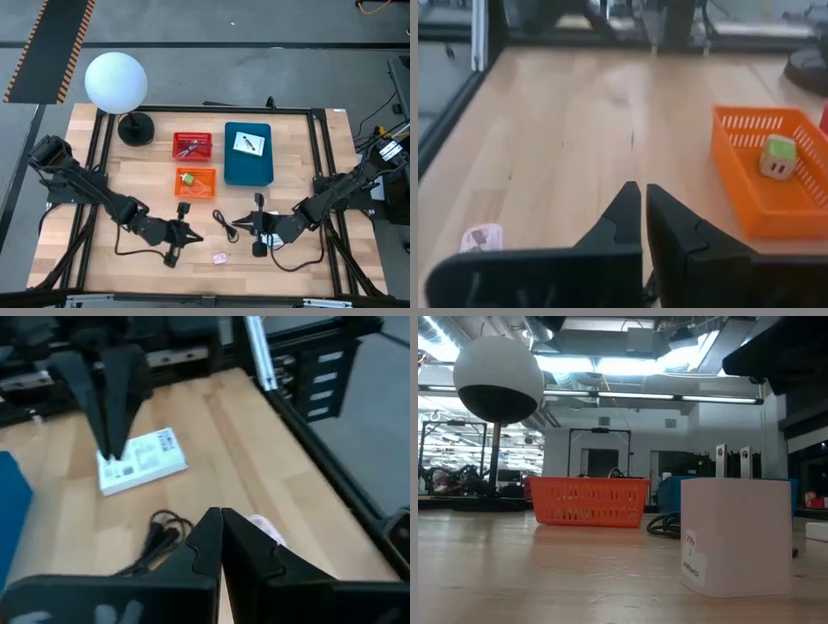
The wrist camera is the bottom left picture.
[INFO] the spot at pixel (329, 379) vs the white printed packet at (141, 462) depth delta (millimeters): 238
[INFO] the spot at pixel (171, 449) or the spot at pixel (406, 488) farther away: spot at pixel (406, 488)
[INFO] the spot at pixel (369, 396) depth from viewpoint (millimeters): 1811
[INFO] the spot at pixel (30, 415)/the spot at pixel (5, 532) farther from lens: spot at pixel (30, 415)
